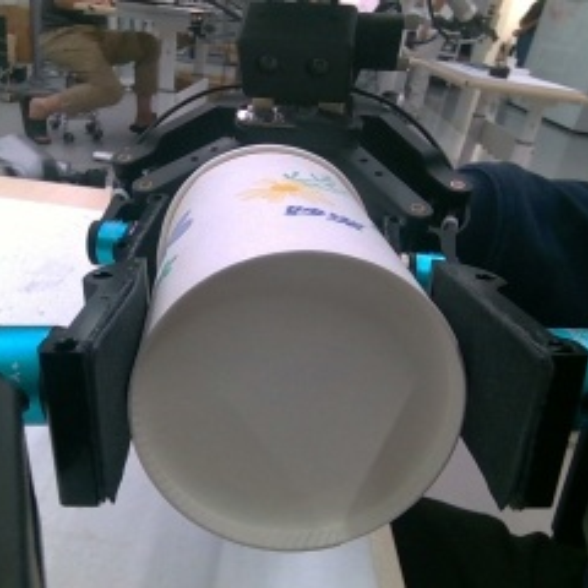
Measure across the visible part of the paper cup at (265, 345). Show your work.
True size ≈ 4.9 cm
Edge pixels: (149, 321), (463, 387)
Size in pixels = √((463 - 149)² + (387 - 321)²) = 321 px
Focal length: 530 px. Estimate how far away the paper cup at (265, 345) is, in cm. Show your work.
Distance = focal length · true size / size in pixels = 530 · 4.9 / 321 = 8.1 cm
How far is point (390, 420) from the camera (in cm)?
8.3
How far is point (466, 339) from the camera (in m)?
0.091
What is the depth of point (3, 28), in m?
4.205
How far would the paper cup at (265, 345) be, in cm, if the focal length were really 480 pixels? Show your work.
Distance = focal length · true size / size in pixels = 480 · 4.9 / 321 = 7.3 cm
